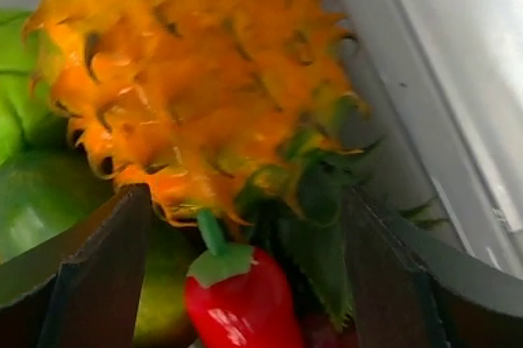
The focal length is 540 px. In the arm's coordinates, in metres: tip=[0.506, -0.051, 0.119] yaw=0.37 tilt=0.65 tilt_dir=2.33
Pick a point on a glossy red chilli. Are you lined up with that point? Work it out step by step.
Glossy red chilli: at (250, 317)
Going straight down, the gripper lands at: (254, 179)
Gap right in the picture ≈ -0.001 m
Gap up in the picture ≈ -0.046 m
Picture right, in the arm's axes = (cos(yaw), sin(yaw)) = (cos(0.37), sin(0.37)) = (0.932, 0.362)
Picture up, in the arm's axes = (-sin(yaw), cos(yaw)) = (-0.362, 0.932)
Move = gap right × picture right + gap up × picture up = -0.001 × (0.932, 0.362) + (-0.046) × (-0.362, 0.932) = (0.016, -0.043) m
New position = tip + move = (0.506, -0.051) + (0.016, -0.043) = (0.522, -0.094) m
Length of the move = √(0.016² + (-0.043)²) = 0.046 m
Lined up (within 0.02 m)? 0.046 ≥ 0.02, so no
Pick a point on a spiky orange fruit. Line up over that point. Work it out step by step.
Spiky orange fruit: at (189, 51)
Going straight down, the gripper lands at: (254, 179)
Gap right in the picture ≈ -0.016 m
Gap up in the picture ≈ 0.039 m
Picture right, in the arm's axes = (cos(yaw), sin(yaw)) = (cos(0.37), sin(0.37)) = (0.932, 0.362)
Picture up, in the arm's axes = (-sin(yaw), cos(yaw)) = (-0.362, 0.932)
Move = gap right × picture right + gap up × picture up = -0.016 × (0.932, 0.362) + 0.039 × (-0.362, 0.932) = (-0.029, 0.031) m
New position = tip + move = (0.506, -0.051) + (-0.029, 0.031) = (0.477, -0.020) m
Length of the move = √((-0.029)² + 0.031²) = 0.042 m
Lined up before the move (within 0.02 m)? 0.042 ≥ 0.02, so no
